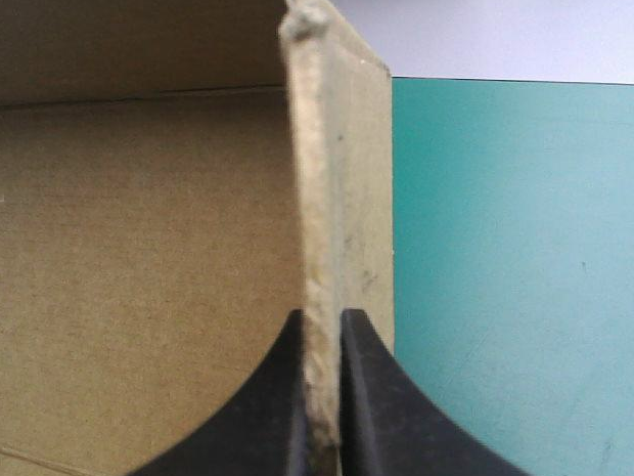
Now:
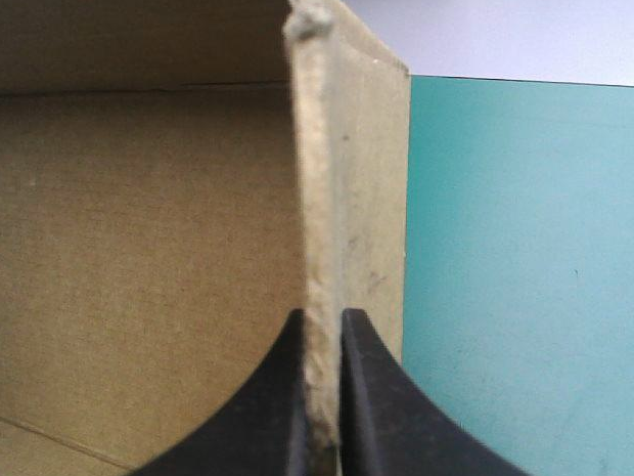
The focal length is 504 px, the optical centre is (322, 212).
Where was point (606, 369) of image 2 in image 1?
[611, 357]
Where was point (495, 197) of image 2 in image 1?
[504, 193]
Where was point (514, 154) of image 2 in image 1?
[523, 151]
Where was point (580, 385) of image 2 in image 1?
[585, 372]
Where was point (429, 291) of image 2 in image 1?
[440, 284]
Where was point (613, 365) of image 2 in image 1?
[617, 354]
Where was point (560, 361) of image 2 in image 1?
[567, 350]
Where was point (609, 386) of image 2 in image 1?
[614, 373]
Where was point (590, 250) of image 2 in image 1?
[596, 243]
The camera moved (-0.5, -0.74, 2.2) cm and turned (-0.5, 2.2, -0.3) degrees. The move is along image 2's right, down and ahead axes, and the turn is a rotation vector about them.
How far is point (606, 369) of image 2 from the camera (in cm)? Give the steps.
Match in image 1: (611, 357)
Lens distortion: small
Corrected for the turn = (611, 357) rotated by (0.5, -2.2, 0.3) degrees = (584, 351)
Parallax in x = 584 − 606 = -22 px
Pixels from centre = 584 − 322 = 262 px
Depth = (focal length × move right − pixels from centre × move ahead) / parallax = (504 × (-0.5) − 262 × 2.2) / (-22) = (-252 − 576.4) / (-22) = -828.4 / (-22) = 37.7 cm
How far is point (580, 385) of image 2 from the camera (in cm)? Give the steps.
Match in image 1: (585, 372)
Lens distortion: small
Corrected for the turn = (585, 372) rotated by (0.5, -2.2, 0.3) degrees = (559, 365)
Parallax in x = 559 − 580 = -21 px
Pixels from centre = 559 − 322 = 237 px
Depth = (focal length × move right − pixels from centre × move ahead) / parallax = (504 × (-0.5) − 237 × 2.2) / (-21) = (-252 − 521.4) / (-21) = -773.4 / (-21) = 36.8 cm
